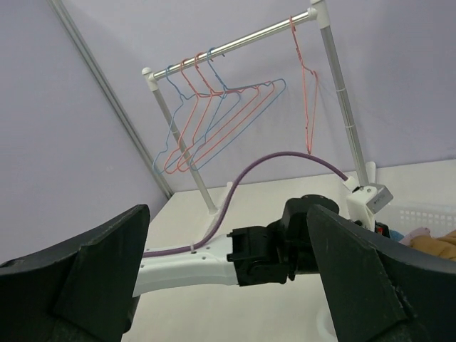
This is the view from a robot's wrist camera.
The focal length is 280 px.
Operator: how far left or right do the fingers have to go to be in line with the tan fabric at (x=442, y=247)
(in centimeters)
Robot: From here, 31.3 cm to the right.
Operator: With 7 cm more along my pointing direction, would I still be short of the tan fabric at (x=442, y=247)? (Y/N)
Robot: Y
